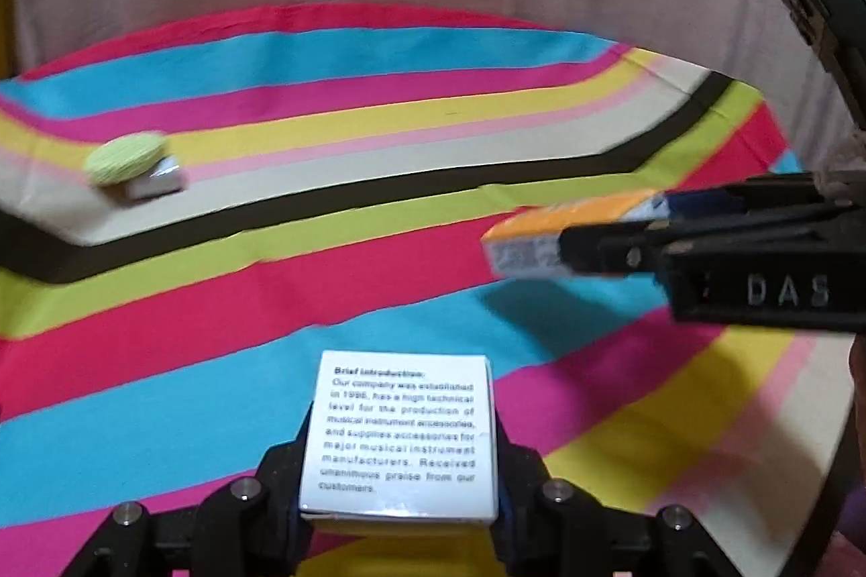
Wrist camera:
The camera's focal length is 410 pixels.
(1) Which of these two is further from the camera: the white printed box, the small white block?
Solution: the small white block
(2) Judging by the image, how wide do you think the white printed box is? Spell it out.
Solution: four centimetres
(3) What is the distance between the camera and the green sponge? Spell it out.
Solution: twenty-seven centimetres
